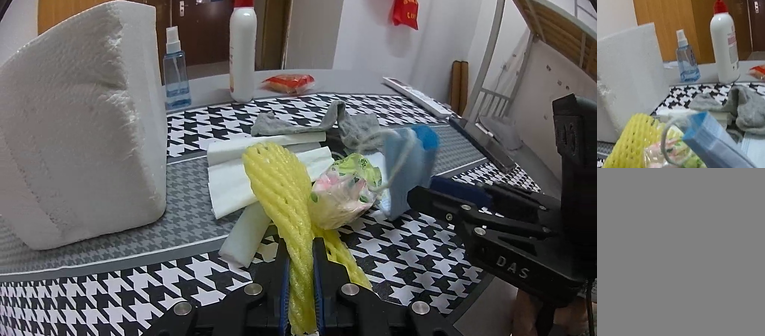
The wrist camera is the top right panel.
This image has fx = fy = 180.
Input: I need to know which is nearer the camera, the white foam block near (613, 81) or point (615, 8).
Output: The white foam block near (613, 81)
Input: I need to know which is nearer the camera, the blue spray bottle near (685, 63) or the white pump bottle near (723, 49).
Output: The white pump bottle
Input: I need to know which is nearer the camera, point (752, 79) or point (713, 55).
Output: Point (752, 79)
